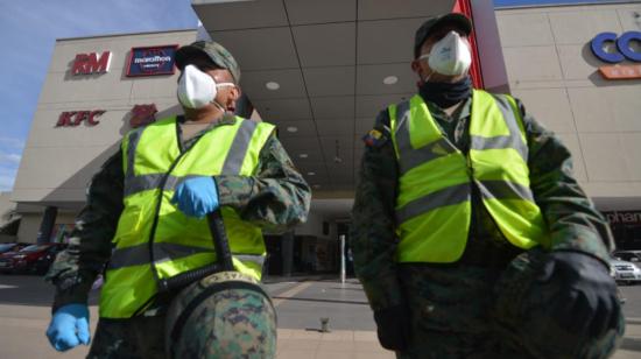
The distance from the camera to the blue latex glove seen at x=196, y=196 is 102.1 cm.
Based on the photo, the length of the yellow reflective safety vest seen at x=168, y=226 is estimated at 63.5 cm.
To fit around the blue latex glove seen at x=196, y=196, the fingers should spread 11.5 cm.
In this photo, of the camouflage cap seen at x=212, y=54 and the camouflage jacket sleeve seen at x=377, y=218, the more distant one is the camouflage cap.
